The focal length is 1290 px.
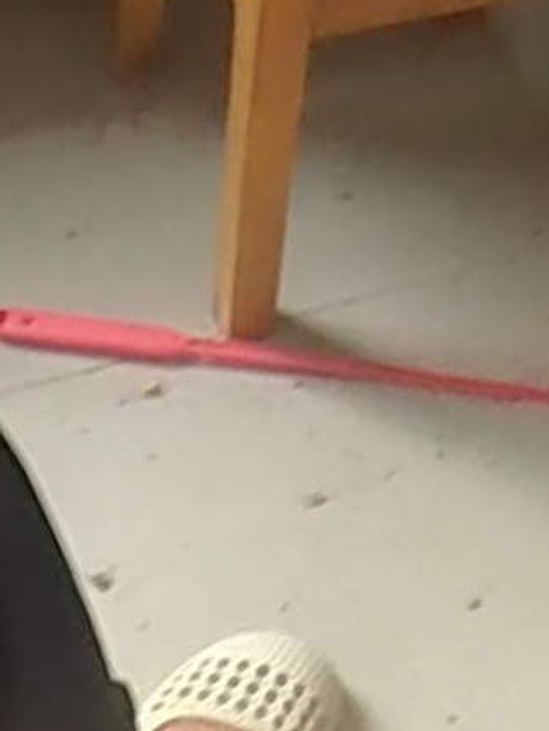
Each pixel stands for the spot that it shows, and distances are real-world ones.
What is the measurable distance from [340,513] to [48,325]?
0.251 m

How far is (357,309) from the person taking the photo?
3.145ft

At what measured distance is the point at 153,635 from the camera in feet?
2.611

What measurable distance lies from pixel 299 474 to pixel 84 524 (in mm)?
141

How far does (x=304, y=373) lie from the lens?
92.2 cm

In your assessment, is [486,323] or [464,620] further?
[486,323]

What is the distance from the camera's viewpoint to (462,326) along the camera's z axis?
95.0cm

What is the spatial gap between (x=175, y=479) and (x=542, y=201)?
392mm

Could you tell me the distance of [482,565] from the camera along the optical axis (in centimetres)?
81.6

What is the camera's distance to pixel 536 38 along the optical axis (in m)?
1.169

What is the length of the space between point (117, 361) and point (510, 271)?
0.304 meters

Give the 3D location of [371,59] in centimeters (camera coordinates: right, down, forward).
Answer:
(8.8, -27.7, 116.2)

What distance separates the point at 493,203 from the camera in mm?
1035

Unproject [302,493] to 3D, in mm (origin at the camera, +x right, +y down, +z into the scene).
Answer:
(19, 84, 854)

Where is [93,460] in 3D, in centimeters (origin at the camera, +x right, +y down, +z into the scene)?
(-11.9, 6.3, 87.7)

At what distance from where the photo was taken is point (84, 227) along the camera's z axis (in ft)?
3.368

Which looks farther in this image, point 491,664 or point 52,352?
point 52,352

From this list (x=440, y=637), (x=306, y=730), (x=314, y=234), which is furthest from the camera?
(x=314, y=234)

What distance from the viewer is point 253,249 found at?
90.2 centimetres

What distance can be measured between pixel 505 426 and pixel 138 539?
259 mm

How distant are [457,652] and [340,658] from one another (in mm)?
72

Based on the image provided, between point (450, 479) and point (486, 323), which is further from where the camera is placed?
point (486, 323)

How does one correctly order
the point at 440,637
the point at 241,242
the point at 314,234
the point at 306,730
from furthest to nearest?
the point at 314,234 → the point at 241,242 → the point at 440,637 → the point at 306,730
